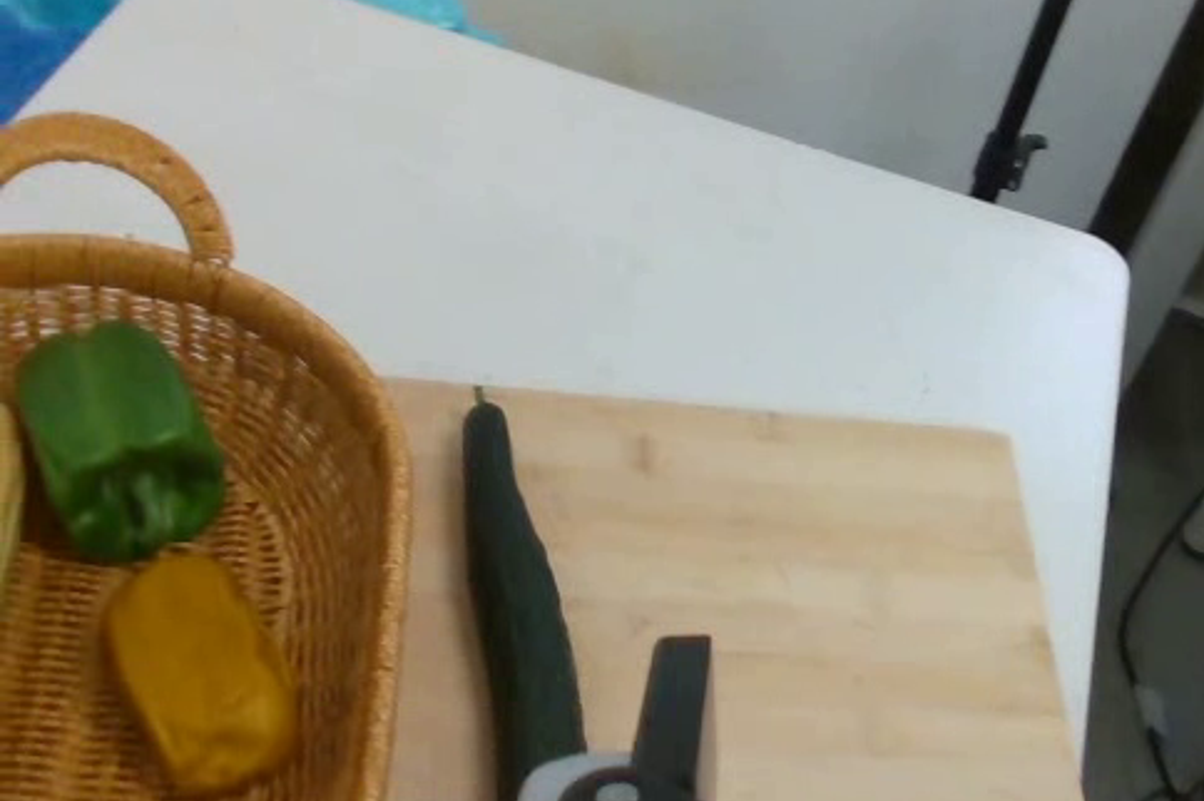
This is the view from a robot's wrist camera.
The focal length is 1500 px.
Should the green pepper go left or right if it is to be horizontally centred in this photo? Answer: right
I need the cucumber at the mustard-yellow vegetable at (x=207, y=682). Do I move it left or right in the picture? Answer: left
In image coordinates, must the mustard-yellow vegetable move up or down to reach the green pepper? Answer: up
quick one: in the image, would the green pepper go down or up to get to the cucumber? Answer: down
